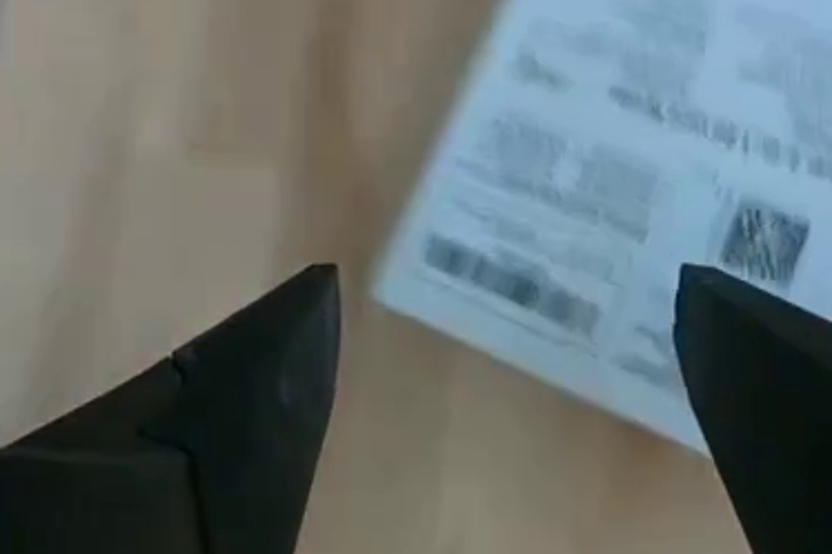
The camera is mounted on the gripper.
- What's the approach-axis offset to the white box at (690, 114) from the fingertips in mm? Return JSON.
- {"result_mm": 35}
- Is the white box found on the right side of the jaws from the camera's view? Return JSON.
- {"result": true}
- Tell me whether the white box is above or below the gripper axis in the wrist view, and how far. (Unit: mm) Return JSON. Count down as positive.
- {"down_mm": -20}
